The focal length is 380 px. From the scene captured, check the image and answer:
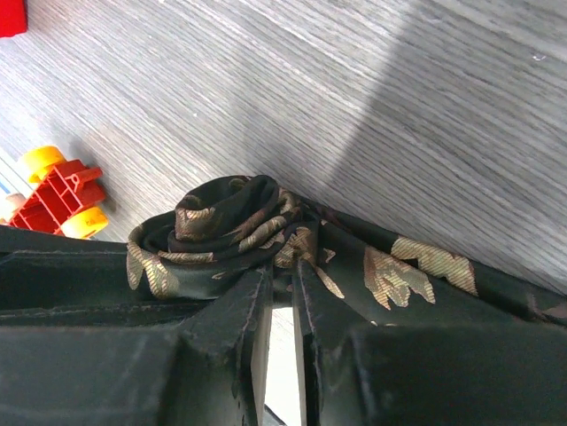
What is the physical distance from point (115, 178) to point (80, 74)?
0.211 feet

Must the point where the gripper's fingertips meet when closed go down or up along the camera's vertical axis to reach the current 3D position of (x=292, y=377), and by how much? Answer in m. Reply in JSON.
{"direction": "down", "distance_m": 0.078}

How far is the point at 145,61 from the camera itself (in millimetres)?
174

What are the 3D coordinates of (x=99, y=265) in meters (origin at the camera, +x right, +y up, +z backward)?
(-0.057, -0.016, -0.119)

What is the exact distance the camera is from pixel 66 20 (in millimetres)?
198

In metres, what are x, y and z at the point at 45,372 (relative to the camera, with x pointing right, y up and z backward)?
(-0.020, -0.013, -0.032)

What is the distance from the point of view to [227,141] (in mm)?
165

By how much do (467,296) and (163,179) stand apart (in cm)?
16.1

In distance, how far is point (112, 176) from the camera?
0.808 ft

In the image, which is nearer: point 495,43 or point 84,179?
point 495,43

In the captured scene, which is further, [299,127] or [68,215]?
[68,215]

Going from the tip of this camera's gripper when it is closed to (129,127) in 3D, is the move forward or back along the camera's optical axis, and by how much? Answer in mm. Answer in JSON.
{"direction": "forward", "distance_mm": 58}

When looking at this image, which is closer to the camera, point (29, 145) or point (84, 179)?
point (84, 179)

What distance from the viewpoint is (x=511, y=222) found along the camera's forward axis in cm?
10.8

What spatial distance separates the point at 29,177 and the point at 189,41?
16.3 cm

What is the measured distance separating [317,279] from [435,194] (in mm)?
45

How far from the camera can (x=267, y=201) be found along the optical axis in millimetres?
138

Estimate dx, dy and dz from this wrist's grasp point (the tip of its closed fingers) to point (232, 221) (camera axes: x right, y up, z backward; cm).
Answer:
(-1.5, 1.7, 2.4)

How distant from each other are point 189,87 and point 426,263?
0.12 meters

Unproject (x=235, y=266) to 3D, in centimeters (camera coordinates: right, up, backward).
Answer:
(-1.5, -1.6, -11.7)

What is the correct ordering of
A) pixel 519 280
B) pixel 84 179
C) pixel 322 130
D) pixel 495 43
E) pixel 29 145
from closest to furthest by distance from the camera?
pixel 495 43
pixel 519 280
pixel 322 130
pixel 84 179
pixel 29 145

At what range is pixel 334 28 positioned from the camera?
0.11m

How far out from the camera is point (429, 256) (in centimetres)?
12.4

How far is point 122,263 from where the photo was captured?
0.12 m

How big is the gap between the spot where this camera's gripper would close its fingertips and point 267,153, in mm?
44

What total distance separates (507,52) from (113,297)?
0.13 meters

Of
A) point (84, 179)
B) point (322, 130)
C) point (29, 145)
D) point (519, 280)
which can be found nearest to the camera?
point (519, 280)
